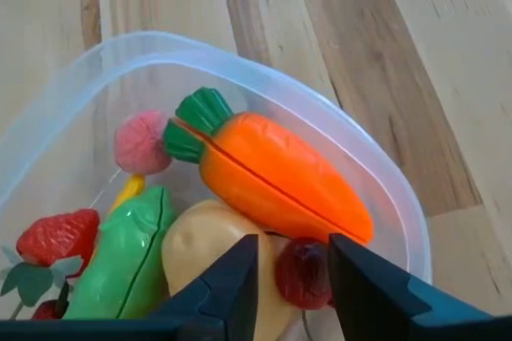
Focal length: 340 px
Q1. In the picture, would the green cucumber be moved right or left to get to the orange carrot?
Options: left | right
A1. right

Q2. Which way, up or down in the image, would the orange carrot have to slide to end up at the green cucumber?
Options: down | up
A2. down

